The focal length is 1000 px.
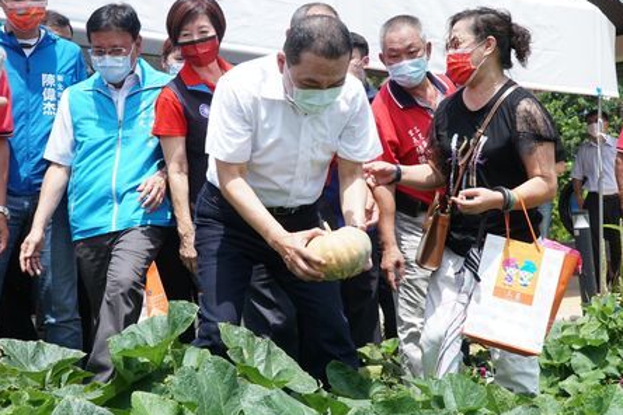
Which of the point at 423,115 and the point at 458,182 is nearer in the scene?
the point at 458,182

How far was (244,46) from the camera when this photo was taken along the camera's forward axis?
561 centimetres

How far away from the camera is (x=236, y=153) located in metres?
3.14

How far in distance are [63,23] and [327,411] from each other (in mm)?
3244

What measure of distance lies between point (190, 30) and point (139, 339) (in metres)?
1.94

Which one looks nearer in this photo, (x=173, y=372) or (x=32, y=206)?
(x=173, y=372)

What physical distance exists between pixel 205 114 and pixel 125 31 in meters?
0.50

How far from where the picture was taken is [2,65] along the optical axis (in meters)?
2.99

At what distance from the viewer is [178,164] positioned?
3888mm

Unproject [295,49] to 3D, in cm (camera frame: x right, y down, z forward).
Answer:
(-5, -47, 299)

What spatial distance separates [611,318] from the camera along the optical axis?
15.1 feet

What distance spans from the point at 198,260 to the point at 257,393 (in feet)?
4.67

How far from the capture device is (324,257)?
2.95 metres

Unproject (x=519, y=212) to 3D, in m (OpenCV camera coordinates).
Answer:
(0.74, 0.02, 3.57)

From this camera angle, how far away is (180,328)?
2428 millimetres

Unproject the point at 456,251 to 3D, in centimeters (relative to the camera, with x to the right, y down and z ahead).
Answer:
(53, 16, 366)

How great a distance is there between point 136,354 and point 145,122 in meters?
1.89

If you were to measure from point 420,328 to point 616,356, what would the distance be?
2.74 ft

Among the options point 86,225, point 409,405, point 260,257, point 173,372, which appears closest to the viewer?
point 409,405

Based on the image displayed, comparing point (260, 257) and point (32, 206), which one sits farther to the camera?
point (32, 206)

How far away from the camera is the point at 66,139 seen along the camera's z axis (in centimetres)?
406

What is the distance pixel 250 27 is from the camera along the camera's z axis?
18.6ft

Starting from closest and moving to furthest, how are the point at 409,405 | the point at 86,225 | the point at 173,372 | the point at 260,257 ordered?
the point at 409,405, the point at 173,372, the point at 260,257, the point at 86,225
